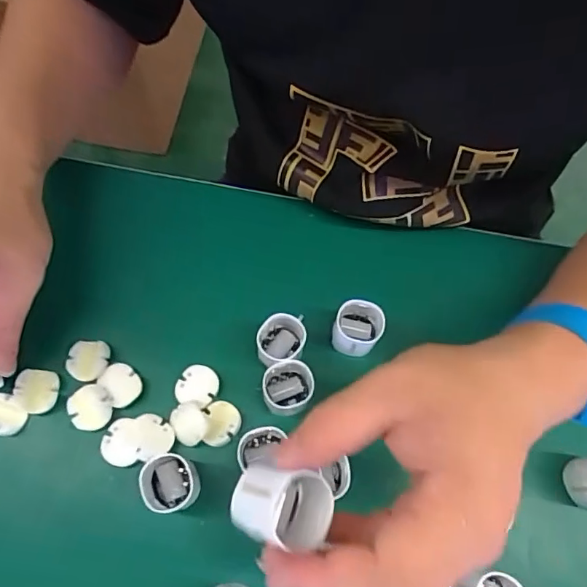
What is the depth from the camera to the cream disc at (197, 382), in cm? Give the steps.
Opposite edges: (174, 385), (219, 385)
Real span parallel to the image plane ≈ 2.9 cm
Apparent span = 219 - 174 = 45 px
Focal length ≈ 500 px
Depth = focal length * real span / apparent span = 500 * 2.9 / 45 = 32.2 cm
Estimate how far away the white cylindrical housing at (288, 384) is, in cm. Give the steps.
Opposite edges: (288, 360), (288, 415)
Real span parallel to the image plane ≈ 3.5 cm
Apparent span = 415 - 360 = 55 px
Depth = focal length * real span / apparent span = 500 * 3.5 / 55 = 31.8 cm
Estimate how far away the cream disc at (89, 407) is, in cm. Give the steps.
Opposite edges: (89, 383), (89, 431)
Real span parallel to the image plane ≈ 3.0 cm
Apparent span = 431 - 383 = 48 px
Depth = focal length * real span / apparent span = 500 * 3.0 / 48 = 31.2 cm
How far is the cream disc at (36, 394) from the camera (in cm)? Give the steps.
Opposite edges: (12, 391), (59, 391)
Real span parallel to the image plane ≈ 2.9 cm
Apparent span = 59 - 12 = 47 px
Depth = focal length * real span / apparent span = 500 * 2.9 / 47 = 30.9 cm
